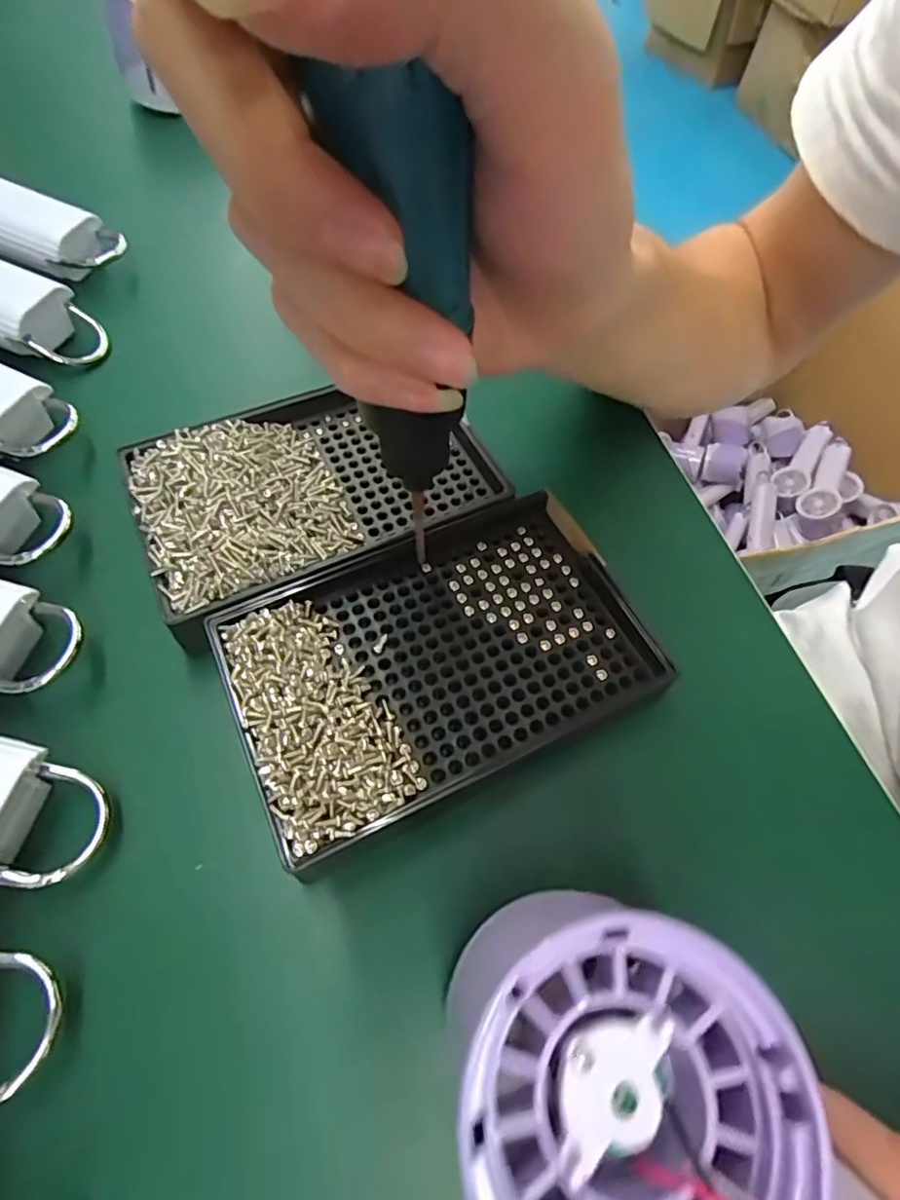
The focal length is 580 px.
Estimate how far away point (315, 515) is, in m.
0.220
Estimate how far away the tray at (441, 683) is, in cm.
19.6
